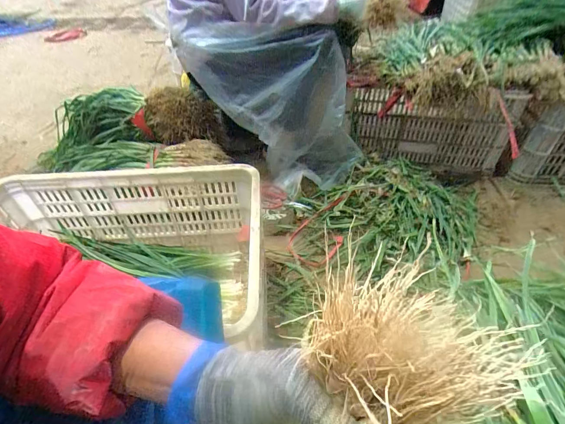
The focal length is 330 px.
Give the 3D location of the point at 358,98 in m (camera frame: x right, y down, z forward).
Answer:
(0.274, -0.406, 1.172)

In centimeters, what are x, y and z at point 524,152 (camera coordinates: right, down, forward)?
(85.0, -20.8, 115.2)

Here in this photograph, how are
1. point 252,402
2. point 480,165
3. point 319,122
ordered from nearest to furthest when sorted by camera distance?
point 252,402, point 319,122, point 480,165

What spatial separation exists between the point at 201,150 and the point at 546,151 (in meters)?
1.179

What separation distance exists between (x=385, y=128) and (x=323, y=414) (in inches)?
48.24

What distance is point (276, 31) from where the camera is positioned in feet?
2.932

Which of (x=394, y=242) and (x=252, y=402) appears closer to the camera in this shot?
(x=252, y=402)

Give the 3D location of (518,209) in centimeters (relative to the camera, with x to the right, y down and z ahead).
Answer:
(84.7, -1.0, 117.2)

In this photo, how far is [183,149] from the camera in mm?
1120

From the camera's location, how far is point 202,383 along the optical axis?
22.3 centimetres

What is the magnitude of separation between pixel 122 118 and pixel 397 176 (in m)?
1.030

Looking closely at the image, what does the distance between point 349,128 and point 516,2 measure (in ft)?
2.118

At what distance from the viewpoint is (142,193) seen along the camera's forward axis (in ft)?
2.719

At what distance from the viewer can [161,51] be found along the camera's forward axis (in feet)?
7.126

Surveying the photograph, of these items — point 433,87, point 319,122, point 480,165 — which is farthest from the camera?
point 480,165

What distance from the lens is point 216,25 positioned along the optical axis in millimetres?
937

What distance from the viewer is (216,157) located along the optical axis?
45.03 inches

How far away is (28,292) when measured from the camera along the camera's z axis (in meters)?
0.263

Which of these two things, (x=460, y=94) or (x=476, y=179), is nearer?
(x=460, y=94)

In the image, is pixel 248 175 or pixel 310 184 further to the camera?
pixel 310 184

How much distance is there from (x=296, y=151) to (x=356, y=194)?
29.7cm

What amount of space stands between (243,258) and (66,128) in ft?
3.490

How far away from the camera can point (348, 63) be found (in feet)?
4.188
